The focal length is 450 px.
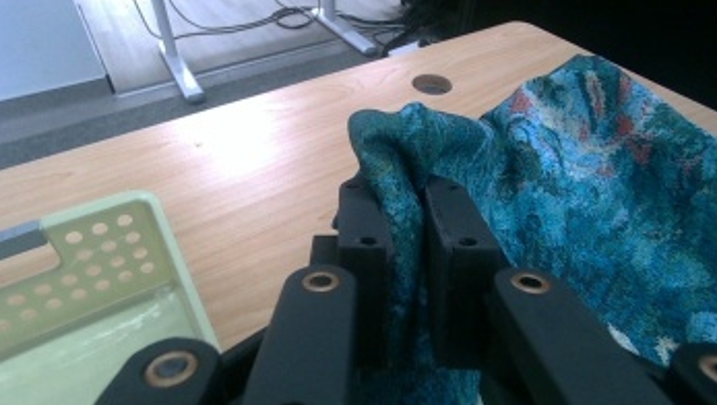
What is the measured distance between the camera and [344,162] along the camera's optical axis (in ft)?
1.438

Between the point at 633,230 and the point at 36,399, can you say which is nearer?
the point at 633,230

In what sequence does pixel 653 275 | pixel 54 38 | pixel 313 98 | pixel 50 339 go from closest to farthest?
1. pixel 653 275
2. pixel 50 339
3. pixel 313 98
4. pixel 54 38

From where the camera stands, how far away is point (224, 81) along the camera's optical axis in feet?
5.714

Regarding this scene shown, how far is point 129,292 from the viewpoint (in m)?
0.318

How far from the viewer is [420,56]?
600 millimetres

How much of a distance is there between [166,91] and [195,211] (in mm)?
1485

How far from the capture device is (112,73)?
1.762 metres

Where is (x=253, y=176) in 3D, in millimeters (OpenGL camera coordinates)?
(-99, 24, -421)

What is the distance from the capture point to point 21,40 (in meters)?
1.417

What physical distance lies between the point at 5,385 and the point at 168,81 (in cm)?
164.0

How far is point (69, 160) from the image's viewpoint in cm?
43.2

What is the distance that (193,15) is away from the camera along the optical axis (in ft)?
7.127

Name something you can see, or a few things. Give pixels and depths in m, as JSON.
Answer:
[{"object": "cloth", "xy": [581, 184], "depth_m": 0.164}]

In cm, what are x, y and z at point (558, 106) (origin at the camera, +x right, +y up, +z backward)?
(7.8, 3.8, -17.4)

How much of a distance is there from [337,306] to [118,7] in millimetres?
2683

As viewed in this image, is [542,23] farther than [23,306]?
Yes

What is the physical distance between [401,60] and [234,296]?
39.6 centimetres
